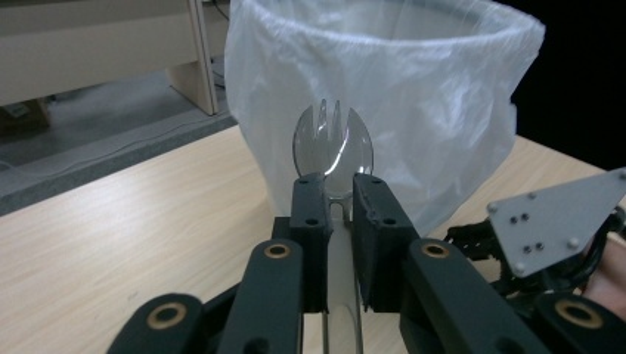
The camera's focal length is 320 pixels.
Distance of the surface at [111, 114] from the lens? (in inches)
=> Its depth is about 70.1 in.
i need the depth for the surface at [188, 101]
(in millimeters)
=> I'd estimate 1945 mm.
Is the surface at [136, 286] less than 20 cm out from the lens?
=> no
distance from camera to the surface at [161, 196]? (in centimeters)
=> It's roughly 41.2 cm from the lens.
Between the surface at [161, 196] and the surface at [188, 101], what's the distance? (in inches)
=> approx 67.1 in
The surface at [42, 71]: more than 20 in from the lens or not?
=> yes
